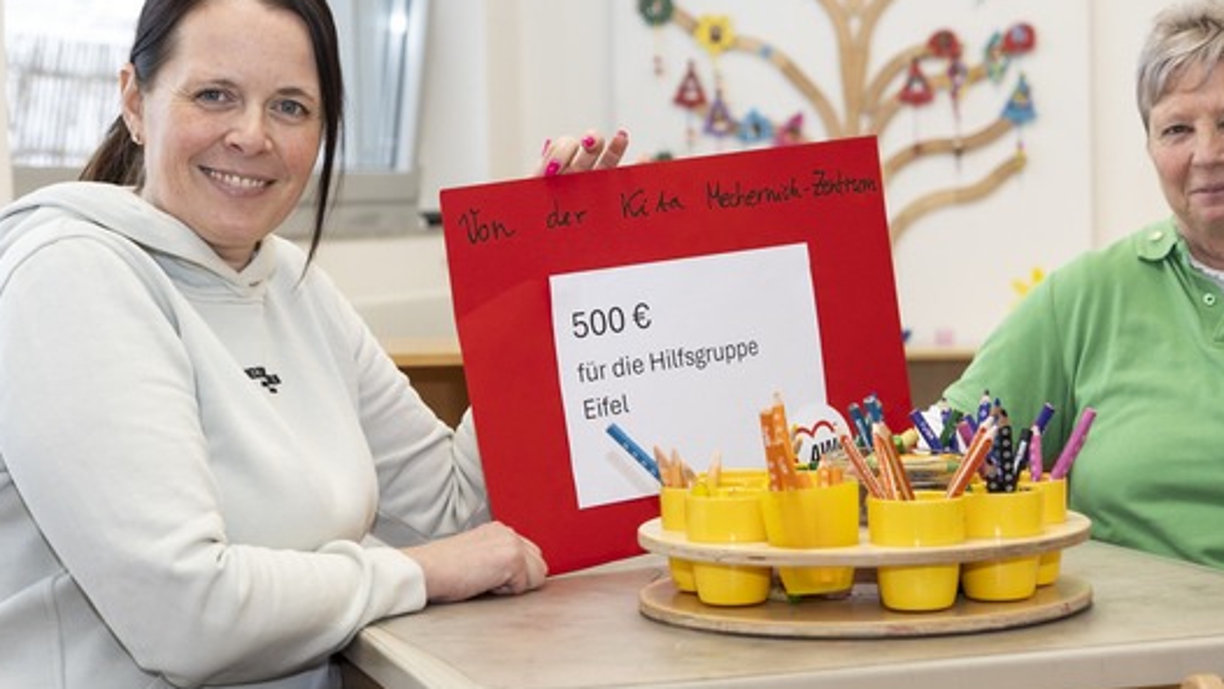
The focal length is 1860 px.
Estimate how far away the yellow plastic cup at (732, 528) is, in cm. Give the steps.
Edges: (719, 490), (734, 607)
Real size ≈ 9.6 cm
Apparent size = sqrt((734 - 719)^2 + (607 - 490)^2) = 118 px
Distance from the camera = focal length * real size / apparent size = 1860 * 9.6 / 118 = 151.3 cm
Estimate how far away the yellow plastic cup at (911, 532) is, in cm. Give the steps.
Edges: (917, 493), (917, 612)
Real size ≈ 9.4 cm
Apparent size = 612 - 493 = 119 px
Distance from the camera = focal length * real size / apparent size = 1860 * 9.4 / 119 = 146.9 cm
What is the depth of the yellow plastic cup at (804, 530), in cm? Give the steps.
Edges: (810, 486), (810, 596)
Real size ≈ 8.7 cm
Apparent size = 596 - 486 = 110 px
Distance from the camera = focal length * real size / apparent size = 1860 * 8.7 / 110 = 147.1 cm
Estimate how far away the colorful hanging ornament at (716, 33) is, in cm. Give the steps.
Edges: (692, 35), (736, 35)
Real size ≈ 10.5 cm
Apparent size = 736 - 692 = 44 px
Distance from the camera = focal length * real size / apparent size = 1860 * 10.5 / 44 = 443.9 cm
